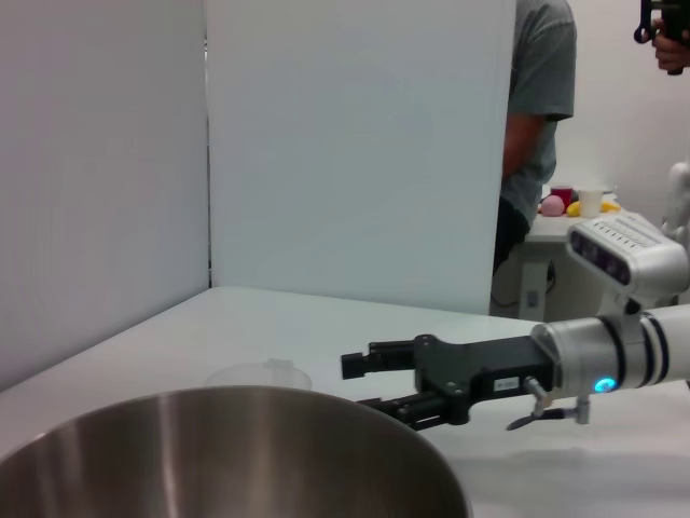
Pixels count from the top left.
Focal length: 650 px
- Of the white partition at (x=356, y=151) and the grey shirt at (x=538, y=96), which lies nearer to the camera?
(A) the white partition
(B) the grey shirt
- (A) the white partition
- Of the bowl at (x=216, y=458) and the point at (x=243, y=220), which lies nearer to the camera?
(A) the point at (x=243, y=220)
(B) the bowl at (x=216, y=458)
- (B) the bowl at (x=216, y=458)
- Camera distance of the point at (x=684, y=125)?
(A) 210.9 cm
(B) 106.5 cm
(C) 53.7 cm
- (A) 210.9 cm
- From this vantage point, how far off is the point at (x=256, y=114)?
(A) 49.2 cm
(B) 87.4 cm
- (B) 87.4 cm
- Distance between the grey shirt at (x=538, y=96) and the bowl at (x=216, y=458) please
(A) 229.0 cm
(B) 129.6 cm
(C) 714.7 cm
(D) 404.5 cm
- (B) 129.6 cm
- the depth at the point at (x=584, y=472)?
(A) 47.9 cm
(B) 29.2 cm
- (A) 47.9 cm
